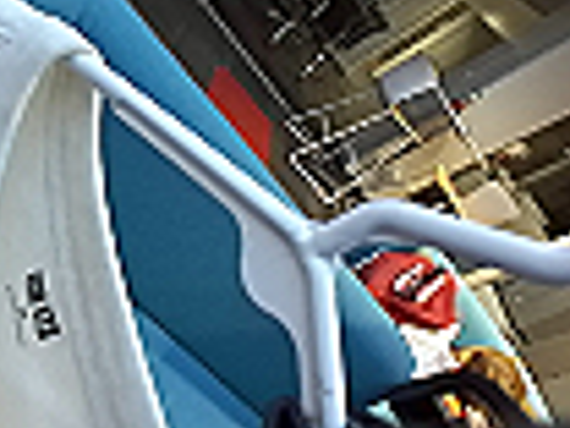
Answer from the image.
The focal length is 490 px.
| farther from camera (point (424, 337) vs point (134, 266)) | point (424, 337) |
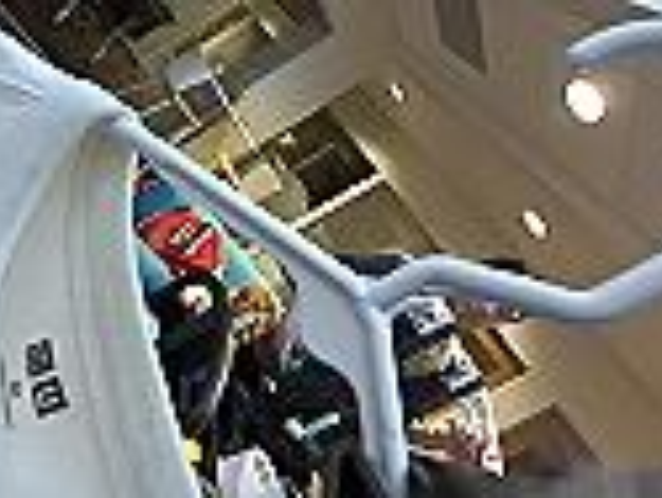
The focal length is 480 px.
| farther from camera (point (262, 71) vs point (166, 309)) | point (262, 71) |
